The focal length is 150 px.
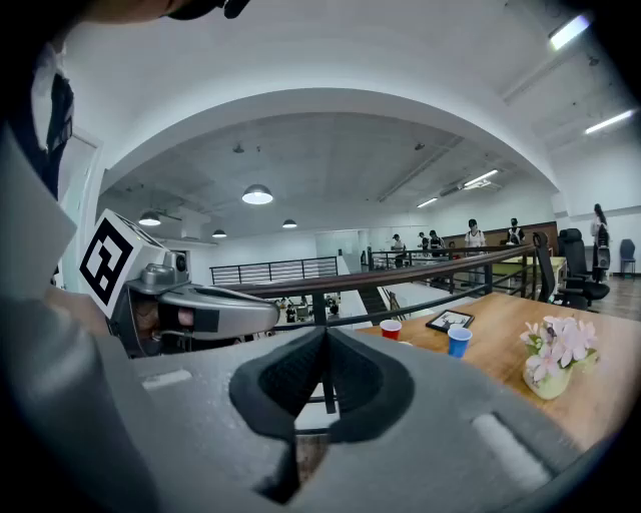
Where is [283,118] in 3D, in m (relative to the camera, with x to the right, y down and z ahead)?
(-0.709, -2.401, 2.141)

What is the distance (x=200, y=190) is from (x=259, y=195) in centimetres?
307.5

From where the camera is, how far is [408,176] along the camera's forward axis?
4241 mm

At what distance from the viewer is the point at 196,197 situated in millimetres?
3952

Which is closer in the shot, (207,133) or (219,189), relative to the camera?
(207,133)

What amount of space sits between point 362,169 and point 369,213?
2.36m

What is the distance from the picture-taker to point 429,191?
5.19 meters

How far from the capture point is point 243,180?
3.81m

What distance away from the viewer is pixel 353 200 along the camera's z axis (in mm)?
5979

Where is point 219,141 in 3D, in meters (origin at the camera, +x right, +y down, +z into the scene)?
(-2.085, -2.235, 2.285)

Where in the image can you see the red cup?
[392, 328]

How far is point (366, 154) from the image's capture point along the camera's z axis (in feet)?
11.06

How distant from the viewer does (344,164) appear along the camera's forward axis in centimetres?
377.3

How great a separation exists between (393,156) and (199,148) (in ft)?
14.95

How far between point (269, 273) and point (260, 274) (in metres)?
0.40

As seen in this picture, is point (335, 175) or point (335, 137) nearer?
point (335, 137)

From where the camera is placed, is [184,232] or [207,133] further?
[184,232]

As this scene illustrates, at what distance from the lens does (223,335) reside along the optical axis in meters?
0.10
